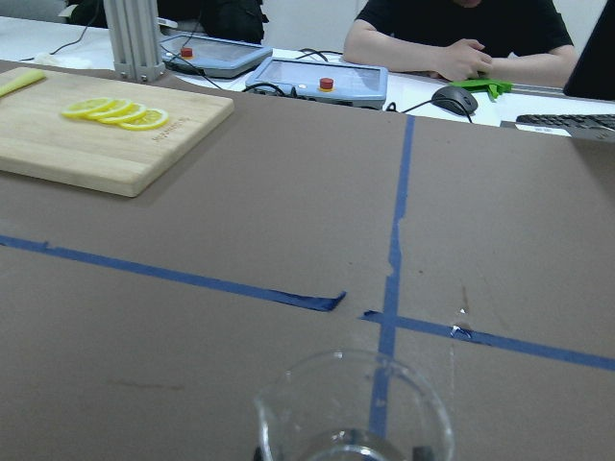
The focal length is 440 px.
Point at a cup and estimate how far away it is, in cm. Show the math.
Position in the image: (344, 405)
Edges: (257, 405), (442, 405)
Span in the image = 442 − 257 = 185 px
Physical span ≈ 10.3 cm
Depth = focal length × physical span / span in the image = 440 × 10.3 / 185 = 24.5 cm
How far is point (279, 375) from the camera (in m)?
0.260
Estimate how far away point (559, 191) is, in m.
0.467
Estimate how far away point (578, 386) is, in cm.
26.7
